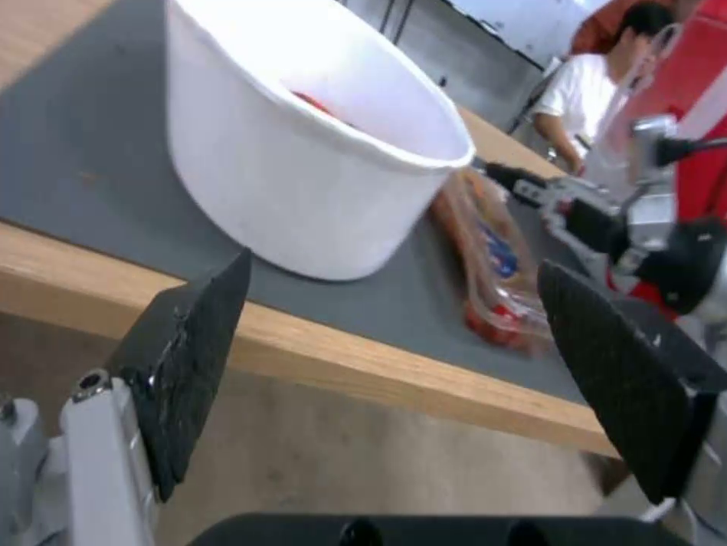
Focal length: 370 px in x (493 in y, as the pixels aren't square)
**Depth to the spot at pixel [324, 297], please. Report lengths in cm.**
25.6 centimetres.

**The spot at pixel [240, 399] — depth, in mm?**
1005 millimetres.

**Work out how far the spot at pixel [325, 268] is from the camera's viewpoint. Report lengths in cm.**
25.4 centimetres.

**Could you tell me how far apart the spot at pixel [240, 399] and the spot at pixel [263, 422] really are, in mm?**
78 millimetres.

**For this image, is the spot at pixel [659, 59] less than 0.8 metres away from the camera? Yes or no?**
Yes.

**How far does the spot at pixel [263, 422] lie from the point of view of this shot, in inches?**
39.0 inches.

